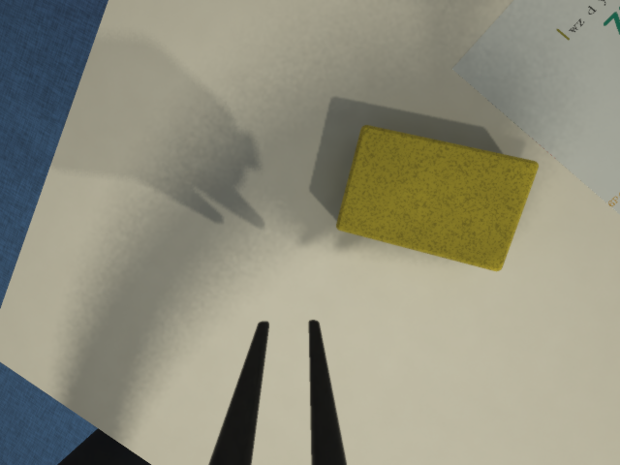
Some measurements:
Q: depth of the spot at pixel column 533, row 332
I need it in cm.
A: The depth is 18.8 centimeters.
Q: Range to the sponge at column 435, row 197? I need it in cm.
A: Somewhere near 16.2 centimeters.
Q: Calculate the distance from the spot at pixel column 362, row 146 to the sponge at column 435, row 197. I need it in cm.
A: Straight line: 4.8 centimeters.
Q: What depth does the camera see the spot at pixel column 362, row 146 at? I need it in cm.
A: The spot at pixel column 362, row 146 sits about 16.5 centimeters away.
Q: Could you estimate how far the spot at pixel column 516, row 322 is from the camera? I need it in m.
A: The depth is 0.189 meters.
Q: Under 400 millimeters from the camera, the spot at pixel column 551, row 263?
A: Yep.
